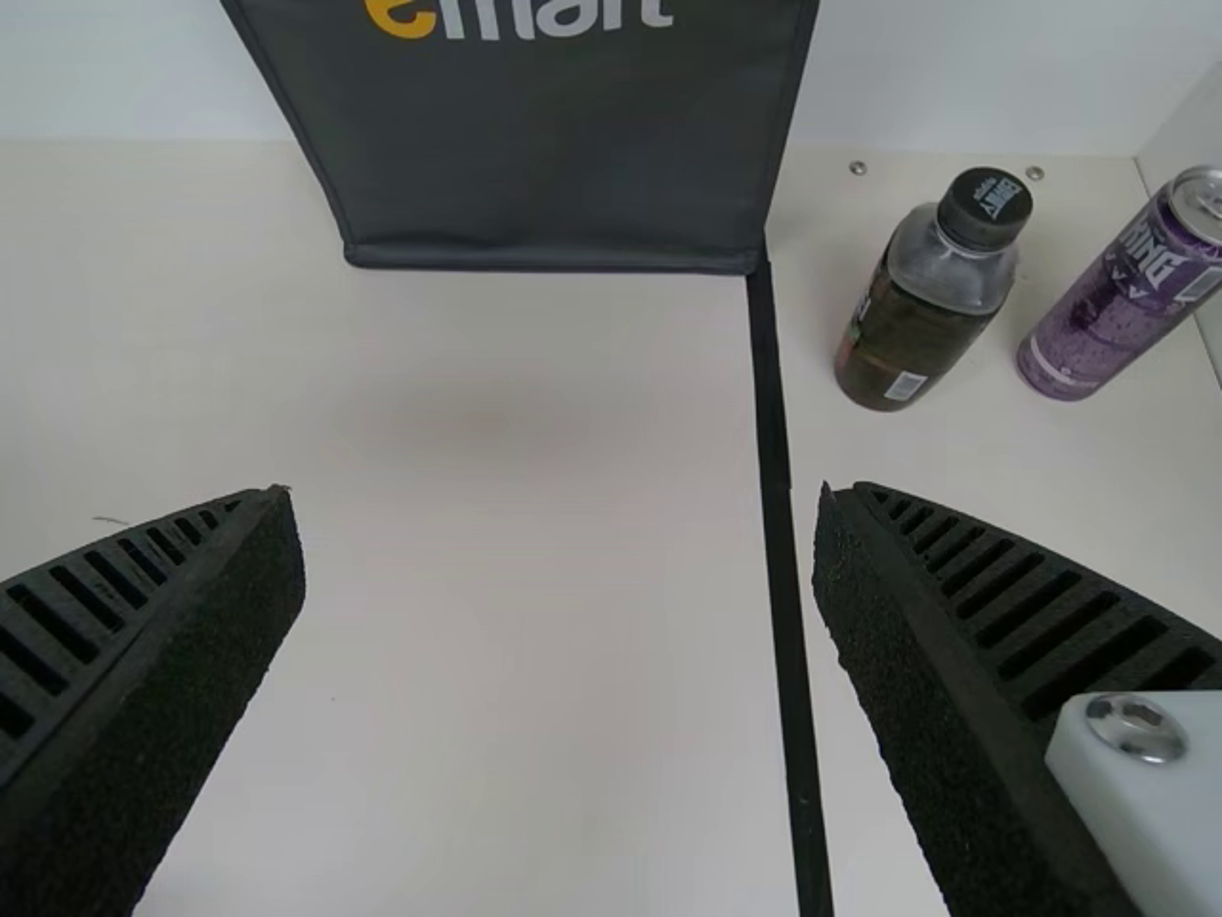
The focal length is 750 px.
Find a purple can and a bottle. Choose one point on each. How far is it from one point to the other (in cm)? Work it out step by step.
Purple can: at (1159, 268), depth ≈ 38.9 cm
Bottle: at (944, 277), depth ≈ 38.3 cm
Offset across the image ≈ 11.7 cm
Depth offset = 38.9 - 38.3 = 0.6 cm
Total distance = √(offset across the image² + depth offset²) = √(11.7² + 0.6²) = 11.7 cm
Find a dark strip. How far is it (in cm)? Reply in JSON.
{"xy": [812, 870], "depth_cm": 38.1}
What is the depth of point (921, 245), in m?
0.386
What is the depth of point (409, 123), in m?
0.432
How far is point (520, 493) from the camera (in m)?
0.468
